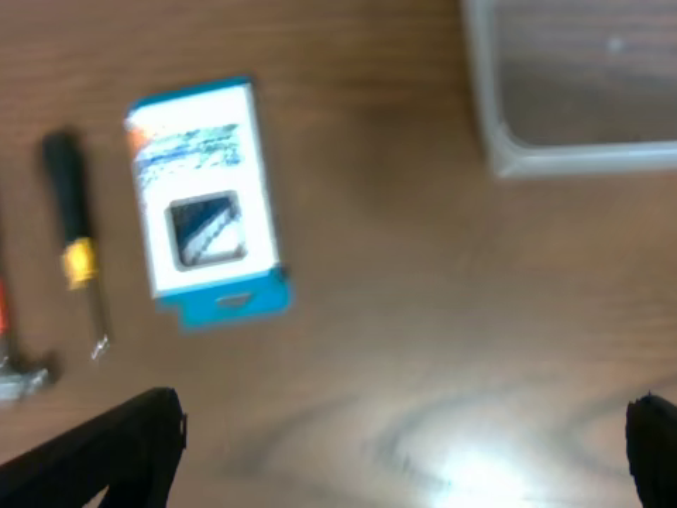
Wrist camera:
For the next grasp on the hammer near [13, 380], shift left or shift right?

left

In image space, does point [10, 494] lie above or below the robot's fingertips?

below

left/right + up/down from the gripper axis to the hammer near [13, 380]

left 10 in, then down 5 in

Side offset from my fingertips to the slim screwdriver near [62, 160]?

left 9 in

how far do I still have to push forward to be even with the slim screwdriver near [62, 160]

9 in

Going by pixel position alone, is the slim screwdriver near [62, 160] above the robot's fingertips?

yes

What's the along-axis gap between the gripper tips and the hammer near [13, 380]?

6 in

